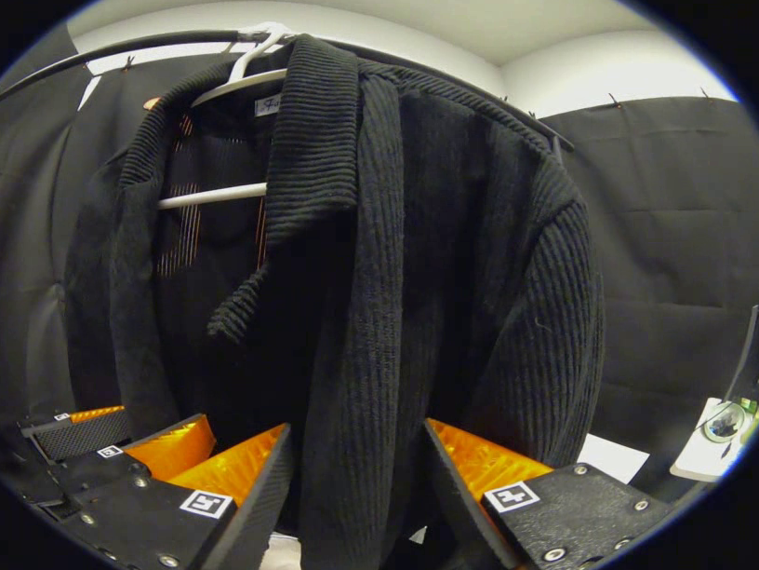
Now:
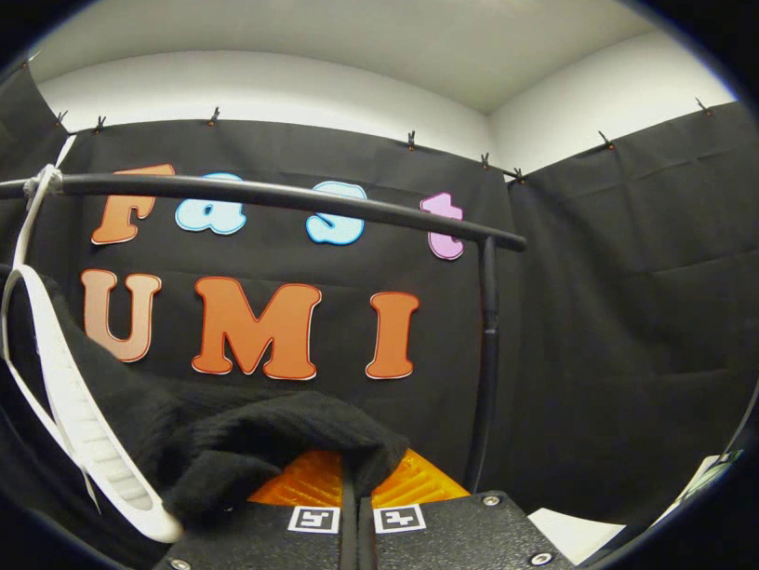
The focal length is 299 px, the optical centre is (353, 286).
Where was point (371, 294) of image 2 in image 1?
hidden
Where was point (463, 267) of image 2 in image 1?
hidden
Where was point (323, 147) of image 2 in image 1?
hidden
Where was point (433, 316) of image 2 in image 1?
hidden
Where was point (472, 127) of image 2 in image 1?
[485, 74]
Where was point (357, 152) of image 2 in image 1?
hidden
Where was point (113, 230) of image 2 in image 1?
hidden
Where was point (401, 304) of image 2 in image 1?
hidden
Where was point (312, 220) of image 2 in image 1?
hidden
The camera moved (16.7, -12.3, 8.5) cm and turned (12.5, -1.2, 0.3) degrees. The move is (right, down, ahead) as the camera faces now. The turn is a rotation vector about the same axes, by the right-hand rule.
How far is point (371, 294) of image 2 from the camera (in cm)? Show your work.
Match in image 1: hidden, so can't triangulate
Depth ≈ 96.8 cm
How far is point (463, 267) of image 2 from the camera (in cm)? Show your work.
Match in image 1: hidden, so can't triangulate
Depth ≈ 109.5 cm
